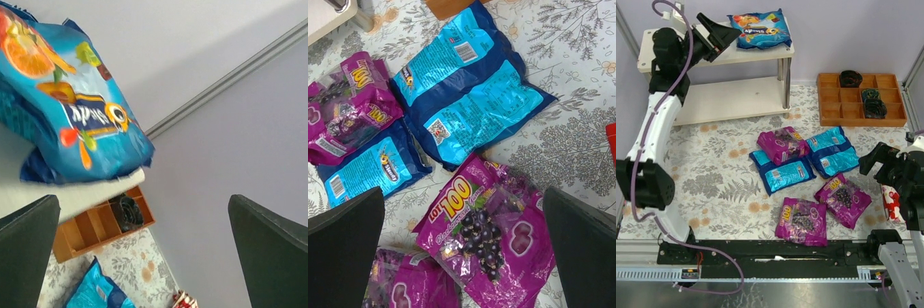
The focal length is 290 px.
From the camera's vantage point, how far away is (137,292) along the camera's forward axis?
736 millimetres

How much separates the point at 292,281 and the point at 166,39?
0.529 meters

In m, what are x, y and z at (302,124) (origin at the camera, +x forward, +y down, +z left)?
(0.782, -0.079, -0.395)

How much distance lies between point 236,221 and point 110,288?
22.66 inches

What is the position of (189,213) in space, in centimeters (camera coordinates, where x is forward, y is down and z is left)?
(93.4, 19.0, -11.1)

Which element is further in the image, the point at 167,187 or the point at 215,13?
the point at 167,187

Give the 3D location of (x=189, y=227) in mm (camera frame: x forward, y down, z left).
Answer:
(933, 234, -114)

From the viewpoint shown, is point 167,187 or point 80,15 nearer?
point 80,15

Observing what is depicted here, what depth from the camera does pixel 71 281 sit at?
1.966 ft

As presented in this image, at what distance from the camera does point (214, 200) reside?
35.26 inches

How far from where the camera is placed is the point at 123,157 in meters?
0.251

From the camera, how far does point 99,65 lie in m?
0.296

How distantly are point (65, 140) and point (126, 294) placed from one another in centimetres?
62.0

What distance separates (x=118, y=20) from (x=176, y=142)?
1.792 feet

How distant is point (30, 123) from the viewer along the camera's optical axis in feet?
0.613

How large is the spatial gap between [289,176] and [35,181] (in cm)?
75.9

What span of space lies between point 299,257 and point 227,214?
831 millimetres

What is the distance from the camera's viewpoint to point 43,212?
0.407 feet

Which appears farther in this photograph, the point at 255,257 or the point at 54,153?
the point at 54,153

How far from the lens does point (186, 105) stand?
0.912m

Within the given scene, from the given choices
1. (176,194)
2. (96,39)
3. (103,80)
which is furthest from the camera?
(176,194)

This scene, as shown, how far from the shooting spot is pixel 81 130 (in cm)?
20.9

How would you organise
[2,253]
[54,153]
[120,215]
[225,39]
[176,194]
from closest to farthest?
[2,253]
[54,153]
[225,39]
[120,215]
[176,194]
